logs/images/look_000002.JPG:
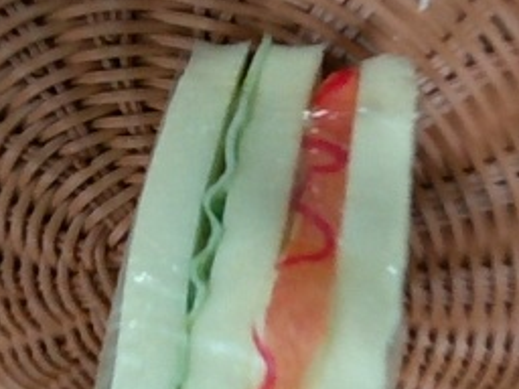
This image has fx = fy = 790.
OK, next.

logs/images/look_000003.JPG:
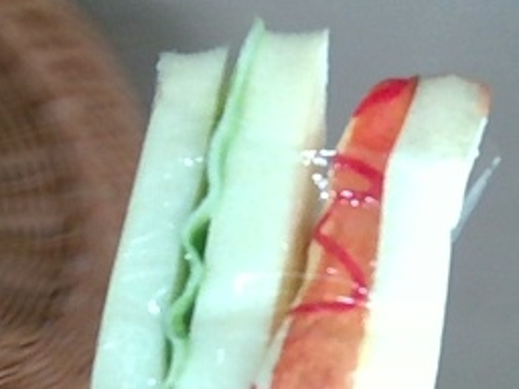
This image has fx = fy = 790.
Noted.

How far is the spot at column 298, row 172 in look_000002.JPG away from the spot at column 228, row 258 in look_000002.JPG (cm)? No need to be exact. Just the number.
2

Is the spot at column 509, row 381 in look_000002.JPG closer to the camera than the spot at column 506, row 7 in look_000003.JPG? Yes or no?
yes

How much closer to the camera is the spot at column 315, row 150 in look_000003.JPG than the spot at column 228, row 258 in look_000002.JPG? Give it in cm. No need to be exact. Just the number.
3

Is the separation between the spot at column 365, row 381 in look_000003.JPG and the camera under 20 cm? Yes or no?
yes

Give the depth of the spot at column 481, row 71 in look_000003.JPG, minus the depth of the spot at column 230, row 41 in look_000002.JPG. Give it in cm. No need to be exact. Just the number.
17

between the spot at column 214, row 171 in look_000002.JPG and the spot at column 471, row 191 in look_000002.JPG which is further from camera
spot at column 471, row 191 in look_000002.JPG

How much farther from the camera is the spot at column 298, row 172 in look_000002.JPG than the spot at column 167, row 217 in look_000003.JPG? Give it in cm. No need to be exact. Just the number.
4

